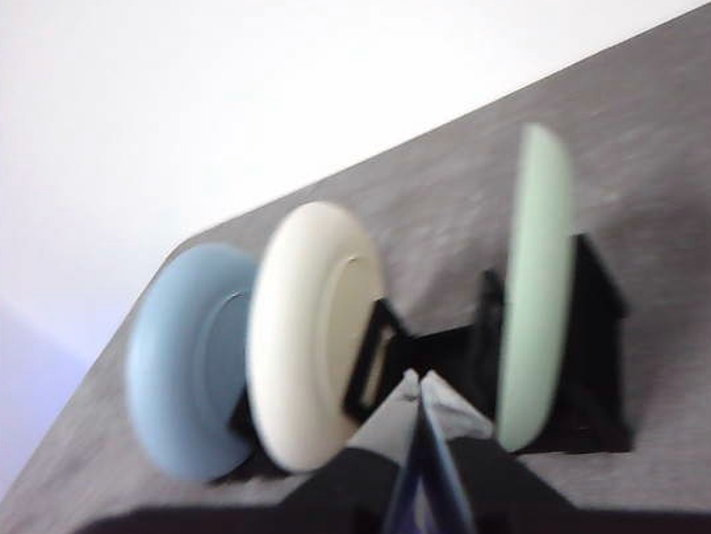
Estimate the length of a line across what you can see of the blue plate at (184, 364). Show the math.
Physical size: about 18.3 cm
Edges: (187, 479), (192, 249)
Size in the image = sqrt((192 - 187)^2 + (479 - 249)^2) = 230 px
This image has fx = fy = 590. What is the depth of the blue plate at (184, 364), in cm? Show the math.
Depth = focal length * physical size / size in the image = 590 * 18.3 / 230 = 46.9 cm
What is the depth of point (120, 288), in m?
1.298
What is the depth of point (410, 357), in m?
0.510
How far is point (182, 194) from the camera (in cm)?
104.4
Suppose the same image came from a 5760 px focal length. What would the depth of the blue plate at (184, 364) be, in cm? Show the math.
Depth = focal length * physical size / size in the image = 5760 * 18.3 / 230 = 458.3 cm
